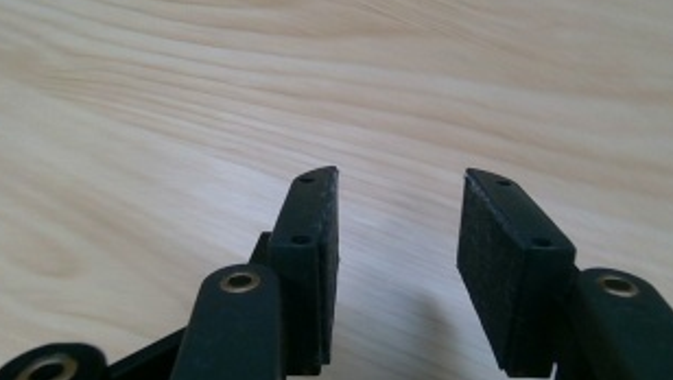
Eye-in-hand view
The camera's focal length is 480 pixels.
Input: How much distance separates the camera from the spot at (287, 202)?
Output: 0.087 meters
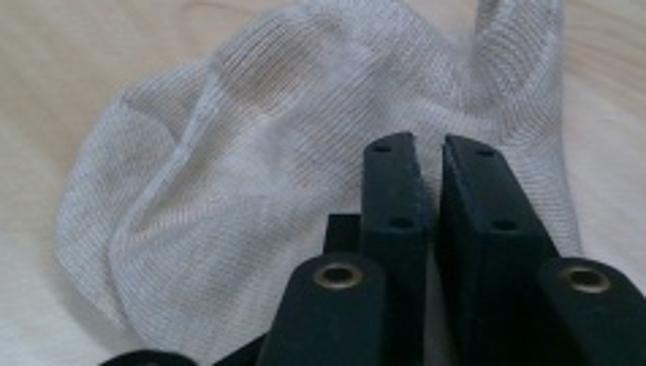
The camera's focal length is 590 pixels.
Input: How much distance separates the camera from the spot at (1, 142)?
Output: 0.129 meters
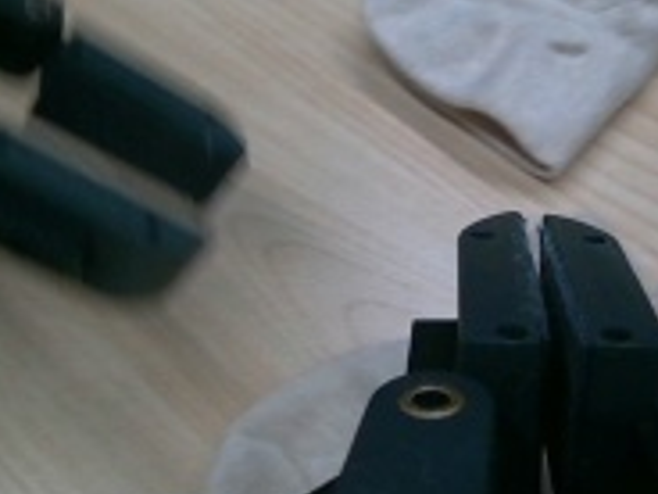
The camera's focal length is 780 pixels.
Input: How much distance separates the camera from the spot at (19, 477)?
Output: 0.176 meters
